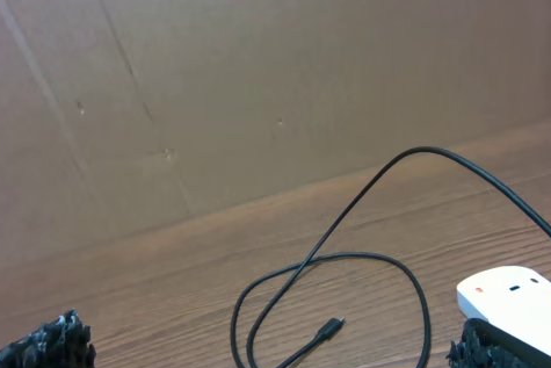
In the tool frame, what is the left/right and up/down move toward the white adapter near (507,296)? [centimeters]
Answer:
17.4 cm right, then 11.6 cm down
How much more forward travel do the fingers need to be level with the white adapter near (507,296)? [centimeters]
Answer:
15.8 cm
